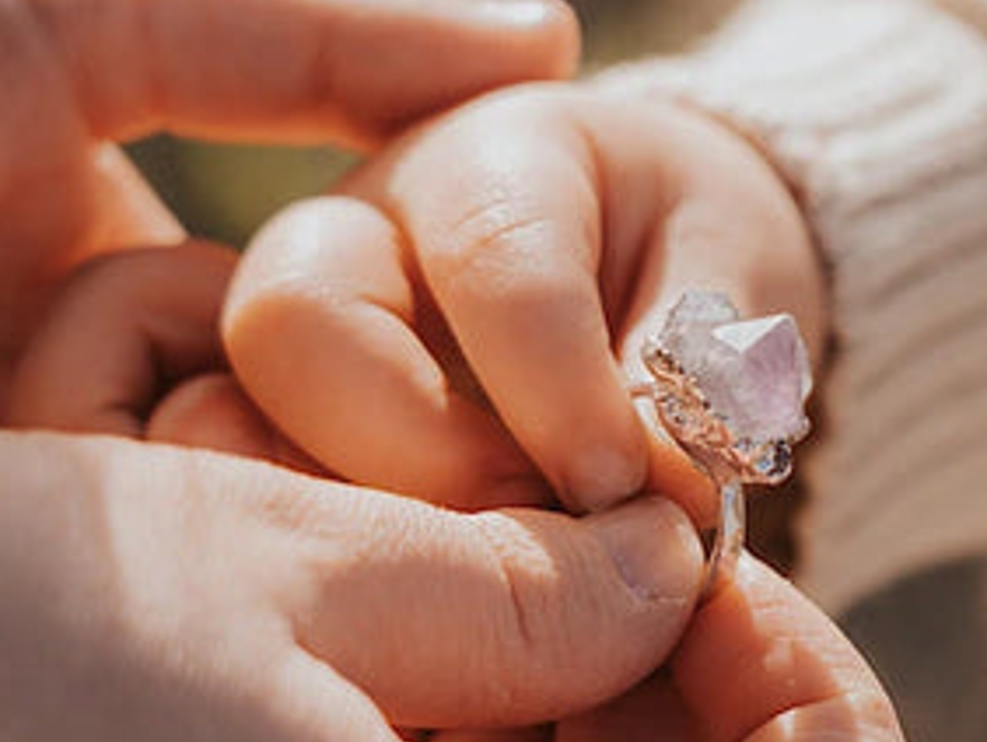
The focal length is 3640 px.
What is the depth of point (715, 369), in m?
0.37
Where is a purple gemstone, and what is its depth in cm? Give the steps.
Pixel: (740, 365)
Edge pixels: (677, 302), (806, 432)
Apparent size = sqrt((806 - 677)**2 + (432 - 302)**2) = 183 px
Real size ~ 1.9 cm
Distance from the camera = focal length * real size / apparent size = 3640 * 1.9 / 183 = 37.8 cm
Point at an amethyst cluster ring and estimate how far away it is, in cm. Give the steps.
Pixel: (729, 404)
Edge pixels: (719, 292), (719, 589)
Apparent size = 589 - 292 = 297 px
Real size ~ 3.0 cm
Distance from the camera = focal length * real size / apparent size = 3640 * 3.0 / 297 = 36.8 cm
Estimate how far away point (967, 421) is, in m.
0.47
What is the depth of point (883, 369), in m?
0.45
